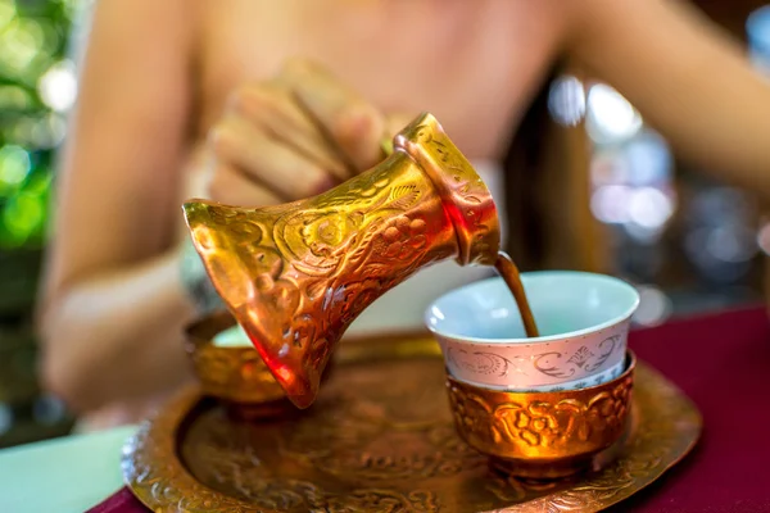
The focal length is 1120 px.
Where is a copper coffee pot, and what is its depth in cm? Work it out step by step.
Pixel: (343, 249)
Opposite edges: (230, 308), (479, 177)
Apparent size = sqrt((479 - 230)^2 + (308 - 177)^2) = 281 px
True size ≈ 8.3 cm
Depth = focal length * true size / apparent size = 1120 * 8.3 / 281 = 33.1 cm
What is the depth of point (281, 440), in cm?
40.4
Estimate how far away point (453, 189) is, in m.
0.33
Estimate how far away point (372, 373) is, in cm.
47.1
